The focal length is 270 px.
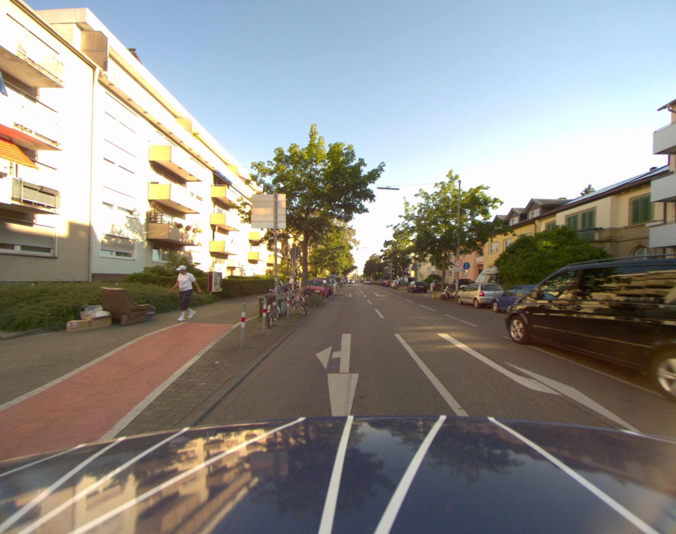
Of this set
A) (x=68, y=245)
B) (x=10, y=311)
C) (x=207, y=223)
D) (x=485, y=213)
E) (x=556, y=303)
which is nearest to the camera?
(x=556, y=303)

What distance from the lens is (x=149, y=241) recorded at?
1988 cm

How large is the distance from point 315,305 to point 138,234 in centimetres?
1351

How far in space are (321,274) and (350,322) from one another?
154 feet

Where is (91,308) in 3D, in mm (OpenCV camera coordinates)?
(-6489, 1129, 7538)

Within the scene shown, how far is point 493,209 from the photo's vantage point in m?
20.5

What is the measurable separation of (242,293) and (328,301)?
5.50 meters

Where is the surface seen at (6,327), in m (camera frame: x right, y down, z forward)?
(-7.14, 1.32, 6.24)

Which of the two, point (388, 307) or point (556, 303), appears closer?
point (556, 303)

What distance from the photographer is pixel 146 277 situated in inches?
600

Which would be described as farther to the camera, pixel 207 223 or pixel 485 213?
pixel 207 223

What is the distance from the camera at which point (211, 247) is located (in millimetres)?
27797

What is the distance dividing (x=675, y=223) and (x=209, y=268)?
114 feet

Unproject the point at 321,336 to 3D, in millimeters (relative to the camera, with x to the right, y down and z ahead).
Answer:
(-432, 1976, 7664)

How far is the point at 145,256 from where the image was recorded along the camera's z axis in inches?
764

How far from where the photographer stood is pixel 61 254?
14.0 meters

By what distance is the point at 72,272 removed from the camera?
1455 cm

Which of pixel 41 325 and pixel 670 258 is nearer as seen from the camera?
pixel 41 325

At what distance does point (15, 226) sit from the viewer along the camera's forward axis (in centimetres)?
1239

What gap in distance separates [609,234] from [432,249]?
1207 centimetres

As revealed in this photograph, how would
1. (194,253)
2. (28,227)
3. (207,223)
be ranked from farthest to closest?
(207,223) > (194,253) > (28,227)

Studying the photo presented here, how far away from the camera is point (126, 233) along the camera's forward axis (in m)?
17.9

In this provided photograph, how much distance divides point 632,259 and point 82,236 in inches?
1314
